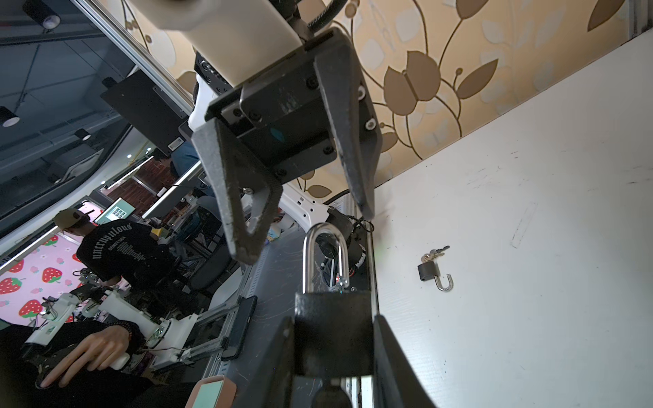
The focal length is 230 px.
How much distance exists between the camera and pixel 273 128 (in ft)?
0.509

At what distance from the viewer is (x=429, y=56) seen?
594mm

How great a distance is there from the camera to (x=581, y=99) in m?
0.479

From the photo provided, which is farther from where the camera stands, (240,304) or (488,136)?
(240,304)

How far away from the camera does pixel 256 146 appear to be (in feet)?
0.532

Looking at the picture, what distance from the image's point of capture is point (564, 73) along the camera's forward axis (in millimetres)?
598

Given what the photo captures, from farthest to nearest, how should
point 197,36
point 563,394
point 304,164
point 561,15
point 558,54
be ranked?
point 558,54 → point 561,15 → point 563,394 → point 304,164 → point 197,36

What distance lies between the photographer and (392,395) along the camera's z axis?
0.062 meters

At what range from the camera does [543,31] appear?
1.809 feet

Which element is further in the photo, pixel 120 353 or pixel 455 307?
pixel 120 353

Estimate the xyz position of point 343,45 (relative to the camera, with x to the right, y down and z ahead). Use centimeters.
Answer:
(0.4, -7.2, 11.5)

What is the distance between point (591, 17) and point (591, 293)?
24.81 inches

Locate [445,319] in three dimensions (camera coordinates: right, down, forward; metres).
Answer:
(0.179, 0.185, 0.372)

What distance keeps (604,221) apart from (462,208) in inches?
7.81

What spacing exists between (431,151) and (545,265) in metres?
0.471

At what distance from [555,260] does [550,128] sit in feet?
0.983

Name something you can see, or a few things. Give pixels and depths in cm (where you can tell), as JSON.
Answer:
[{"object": "padlock", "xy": [334, 332], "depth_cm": 8.6}, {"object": "shackle", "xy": [327, 229]}]

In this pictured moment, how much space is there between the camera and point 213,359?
2.250 feet
